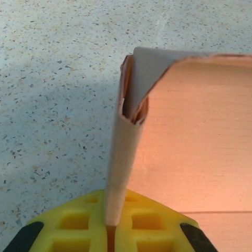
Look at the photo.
Tell me the distance from the camera to the box located at <121, 168>.
=> 5.0 cm.
From the wrist cam's point of view, where is the box located at <121, 168> relative to the gripper's aim, horizontally and vertically?
=> 0.3 cm to the right, 4.1 cm up.
